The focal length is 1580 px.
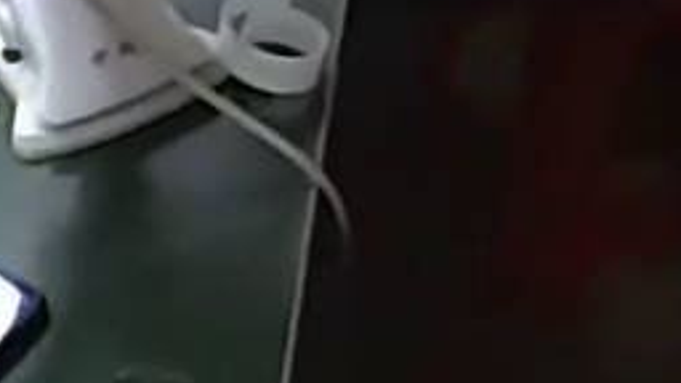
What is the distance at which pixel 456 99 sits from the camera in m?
1.323

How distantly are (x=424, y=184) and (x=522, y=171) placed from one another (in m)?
0.094

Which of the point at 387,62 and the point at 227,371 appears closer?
the point at 227,371

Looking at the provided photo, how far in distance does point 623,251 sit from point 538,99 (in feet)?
0.933

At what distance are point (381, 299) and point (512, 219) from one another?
0.140 metres

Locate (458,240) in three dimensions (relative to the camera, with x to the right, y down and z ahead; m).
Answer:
(0.099, 0.041, 1.333)

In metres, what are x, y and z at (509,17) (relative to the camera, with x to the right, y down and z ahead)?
(0.136, -0.141, 1.282)

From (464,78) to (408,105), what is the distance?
0.055 m

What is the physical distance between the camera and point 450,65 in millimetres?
1324

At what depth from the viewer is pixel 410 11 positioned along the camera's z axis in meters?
1.346

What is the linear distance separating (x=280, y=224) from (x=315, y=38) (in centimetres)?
10.8

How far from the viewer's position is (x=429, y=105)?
1346mm

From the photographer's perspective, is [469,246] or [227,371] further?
[469,246]

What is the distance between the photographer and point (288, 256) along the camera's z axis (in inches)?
25.68

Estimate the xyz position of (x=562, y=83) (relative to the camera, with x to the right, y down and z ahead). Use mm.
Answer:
(176, -86, 1263)

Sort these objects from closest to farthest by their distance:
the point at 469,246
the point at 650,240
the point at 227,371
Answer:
1. the point at 227,371
2. the point at 469,246
3. the point at 650,240

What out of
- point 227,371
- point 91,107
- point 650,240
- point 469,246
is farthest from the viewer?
point 650,240

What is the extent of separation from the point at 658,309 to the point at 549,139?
27.8 cm

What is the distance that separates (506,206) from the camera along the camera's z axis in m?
1.309

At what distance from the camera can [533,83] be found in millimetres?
1283

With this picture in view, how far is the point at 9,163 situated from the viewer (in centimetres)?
70.2

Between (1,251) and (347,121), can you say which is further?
(347,121)

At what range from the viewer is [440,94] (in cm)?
134.2
